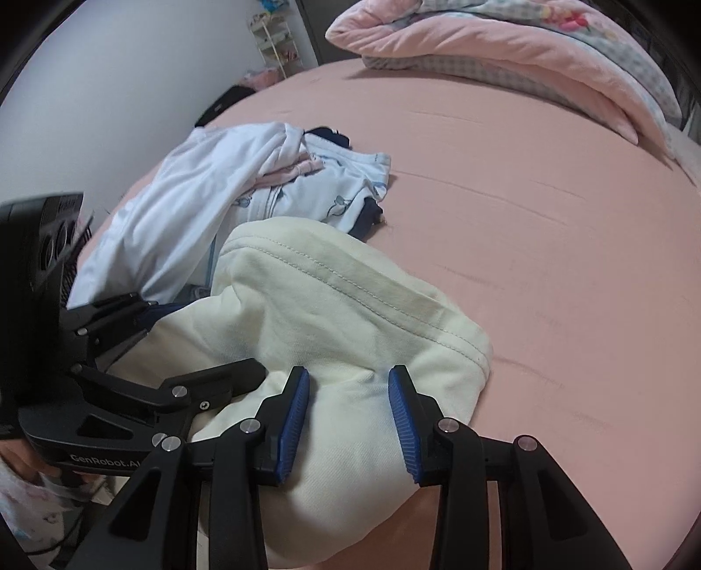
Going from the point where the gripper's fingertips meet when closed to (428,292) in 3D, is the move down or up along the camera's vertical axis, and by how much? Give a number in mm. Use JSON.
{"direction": "up", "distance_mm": 38}

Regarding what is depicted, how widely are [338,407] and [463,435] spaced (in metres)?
0.056

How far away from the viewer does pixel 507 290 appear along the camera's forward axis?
16.6cm

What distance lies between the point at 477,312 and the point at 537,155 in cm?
26.1

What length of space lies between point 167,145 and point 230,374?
7.079 ft

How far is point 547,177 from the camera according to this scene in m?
0.218

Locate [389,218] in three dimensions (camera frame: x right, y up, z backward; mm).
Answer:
(35, 71, -232)

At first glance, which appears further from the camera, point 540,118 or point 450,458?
point 540,118

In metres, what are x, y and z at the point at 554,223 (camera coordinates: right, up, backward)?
(0.188, 0.067, -0.184)

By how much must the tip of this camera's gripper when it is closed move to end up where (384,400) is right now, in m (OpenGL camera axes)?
(0.014, -0.010, 0.017)

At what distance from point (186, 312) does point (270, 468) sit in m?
0.102

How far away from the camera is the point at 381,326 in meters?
0.115

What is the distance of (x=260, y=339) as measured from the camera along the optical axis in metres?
0.124

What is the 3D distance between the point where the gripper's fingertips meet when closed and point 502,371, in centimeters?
9.3

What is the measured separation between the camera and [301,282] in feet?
0.372

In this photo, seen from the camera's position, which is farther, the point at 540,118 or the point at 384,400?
the point at 540,118

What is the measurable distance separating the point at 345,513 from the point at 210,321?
0.356 feet

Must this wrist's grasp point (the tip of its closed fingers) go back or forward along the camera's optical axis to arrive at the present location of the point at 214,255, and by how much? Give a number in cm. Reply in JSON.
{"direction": "forward", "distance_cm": 4.0}

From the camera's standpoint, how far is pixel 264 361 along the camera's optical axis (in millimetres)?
125

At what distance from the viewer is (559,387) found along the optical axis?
0.120 meters

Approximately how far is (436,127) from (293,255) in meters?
0.348

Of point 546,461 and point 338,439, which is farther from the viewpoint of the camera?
point 338,439

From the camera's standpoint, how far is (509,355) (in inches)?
5.61

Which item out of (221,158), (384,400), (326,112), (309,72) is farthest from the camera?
(309,72)

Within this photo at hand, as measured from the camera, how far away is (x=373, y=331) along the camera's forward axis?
0.115m

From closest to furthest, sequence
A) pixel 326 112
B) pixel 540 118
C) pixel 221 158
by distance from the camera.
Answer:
pixel 221 158 → pixel 540 118 → pixel 326 112

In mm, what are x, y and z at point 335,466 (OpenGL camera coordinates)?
(-5, -63, -85)
